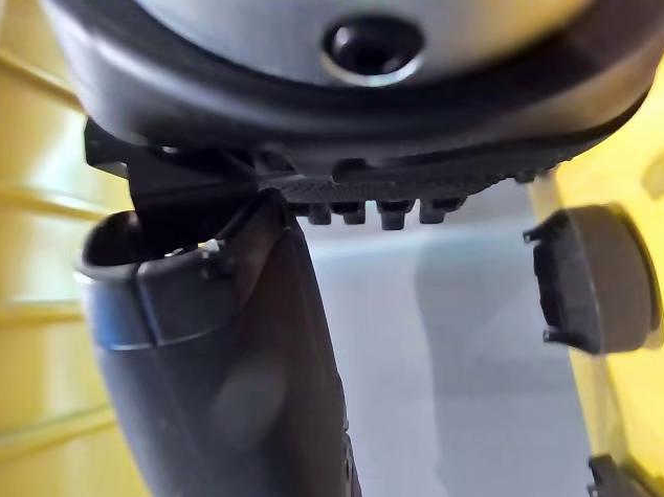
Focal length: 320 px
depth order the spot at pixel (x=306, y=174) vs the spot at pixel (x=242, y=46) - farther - The spot at pixel (x=306, y=174)
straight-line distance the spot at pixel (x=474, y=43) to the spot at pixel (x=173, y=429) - 9 cm
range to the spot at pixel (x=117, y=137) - 6 cm
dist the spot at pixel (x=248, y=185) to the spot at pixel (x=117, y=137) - 3 cm
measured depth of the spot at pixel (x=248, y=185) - 7 cm
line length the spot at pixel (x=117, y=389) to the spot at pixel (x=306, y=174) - 6 cm
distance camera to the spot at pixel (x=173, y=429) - 6 cm
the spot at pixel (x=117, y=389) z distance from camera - 6 cm
